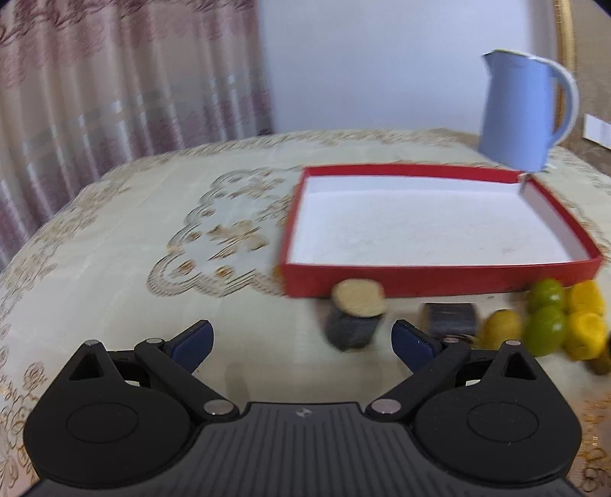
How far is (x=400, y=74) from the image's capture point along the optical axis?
3.158ft

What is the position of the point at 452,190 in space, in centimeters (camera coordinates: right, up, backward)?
(19.5, 8.4, -33.2)

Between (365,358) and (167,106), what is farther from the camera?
(167,106)

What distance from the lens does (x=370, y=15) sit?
834 millimetres

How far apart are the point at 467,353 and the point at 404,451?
0.052 metres

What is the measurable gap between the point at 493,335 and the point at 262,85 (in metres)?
1.376

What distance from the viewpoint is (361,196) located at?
0.335 metres

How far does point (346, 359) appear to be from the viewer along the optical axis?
0.172 m

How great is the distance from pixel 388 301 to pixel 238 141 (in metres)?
0.544

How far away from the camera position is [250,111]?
1.217 meters

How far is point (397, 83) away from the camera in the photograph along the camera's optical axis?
994 millimetres

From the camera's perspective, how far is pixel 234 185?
0.407m

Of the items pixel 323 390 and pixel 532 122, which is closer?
pixel 323 390

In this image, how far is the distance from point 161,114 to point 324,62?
71.5cm

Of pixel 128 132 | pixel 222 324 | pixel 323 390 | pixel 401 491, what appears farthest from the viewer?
pixel 128 132

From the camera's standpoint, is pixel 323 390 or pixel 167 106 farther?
pixel 167 106

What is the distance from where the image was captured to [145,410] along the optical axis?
0.174 ft

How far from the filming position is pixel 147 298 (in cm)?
23.1

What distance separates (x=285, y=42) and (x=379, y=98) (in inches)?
19.61

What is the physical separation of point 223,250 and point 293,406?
0.766ft

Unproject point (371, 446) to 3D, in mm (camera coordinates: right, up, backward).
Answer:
(14, -39, -47)

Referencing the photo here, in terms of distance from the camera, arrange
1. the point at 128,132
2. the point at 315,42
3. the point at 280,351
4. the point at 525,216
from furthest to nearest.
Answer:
the point at 315,42 → the point at 128,132 → the point at 525,216 → the point at 280,351

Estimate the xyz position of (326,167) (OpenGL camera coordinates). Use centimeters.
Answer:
(2.9, 10.7, -34.1)
